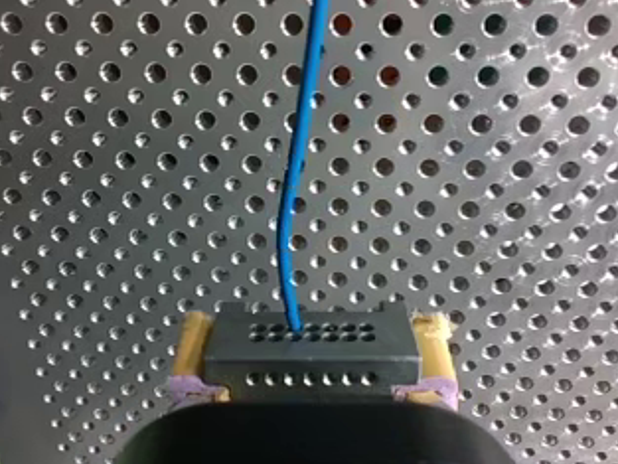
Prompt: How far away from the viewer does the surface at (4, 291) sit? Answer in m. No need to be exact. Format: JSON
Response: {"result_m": 0.32}

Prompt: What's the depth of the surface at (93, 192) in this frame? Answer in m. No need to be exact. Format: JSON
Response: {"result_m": 0.29}

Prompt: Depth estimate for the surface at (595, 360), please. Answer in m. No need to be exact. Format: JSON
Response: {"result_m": 0.31}

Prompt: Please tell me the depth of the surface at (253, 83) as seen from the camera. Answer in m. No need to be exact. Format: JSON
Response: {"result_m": 0.26}

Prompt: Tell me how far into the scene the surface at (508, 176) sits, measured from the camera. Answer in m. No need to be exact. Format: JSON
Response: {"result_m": 0.27}

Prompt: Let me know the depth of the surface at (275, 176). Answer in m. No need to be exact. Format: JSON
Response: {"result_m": 0.28}

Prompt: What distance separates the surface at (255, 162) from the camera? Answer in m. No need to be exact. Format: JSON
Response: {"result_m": 0.28}

